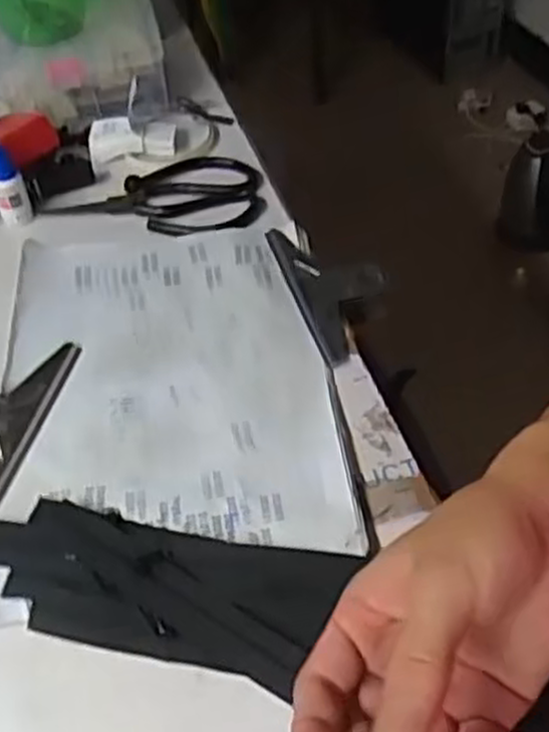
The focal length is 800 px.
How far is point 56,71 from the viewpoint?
27.20 inches

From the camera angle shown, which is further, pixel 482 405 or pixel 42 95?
pixel 482 405

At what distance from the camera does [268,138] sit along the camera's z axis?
2028 mm

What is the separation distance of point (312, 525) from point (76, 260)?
29.5cm

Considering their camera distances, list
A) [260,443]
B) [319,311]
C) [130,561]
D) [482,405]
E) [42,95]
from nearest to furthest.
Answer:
[130,561]
[260,443]
[319,311]
[42,95]
[482,405]

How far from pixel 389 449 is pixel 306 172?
1669 millimetres

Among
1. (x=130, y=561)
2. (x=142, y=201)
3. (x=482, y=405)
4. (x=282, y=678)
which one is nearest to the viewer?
(x=282, y=678)

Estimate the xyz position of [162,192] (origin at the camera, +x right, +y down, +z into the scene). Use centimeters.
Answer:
(-9.5, -14.7, 67.4)

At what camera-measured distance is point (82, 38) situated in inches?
29.24

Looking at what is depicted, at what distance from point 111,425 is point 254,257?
176mm

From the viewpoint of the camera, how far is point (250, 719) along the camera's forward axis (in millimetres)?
388

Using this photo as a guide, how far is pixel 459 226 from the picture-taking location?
80.67 inches

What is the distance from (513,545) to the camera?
1.012 ft

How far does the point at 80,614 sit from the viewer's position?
424 mm

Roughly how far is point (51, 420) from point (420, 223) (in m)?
1.67

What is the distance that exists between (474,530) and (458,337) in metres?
1.72

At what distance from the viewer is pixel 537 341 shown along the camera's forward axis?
2006 millimetres

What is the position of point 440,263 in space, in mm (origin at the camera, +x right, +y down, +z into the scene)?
(425, -263, 2033)

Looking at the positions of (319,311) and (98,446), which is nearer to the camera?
(98,446)

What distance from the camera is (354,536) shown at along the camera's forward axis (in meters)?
0.43

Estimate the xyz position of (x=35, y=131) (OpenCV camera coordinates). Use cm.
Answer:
(-20.0, -19.7, 67.1)

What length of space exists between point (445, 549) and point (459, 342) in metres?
1.72

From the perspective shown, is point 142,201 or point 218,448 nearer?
point 218,448
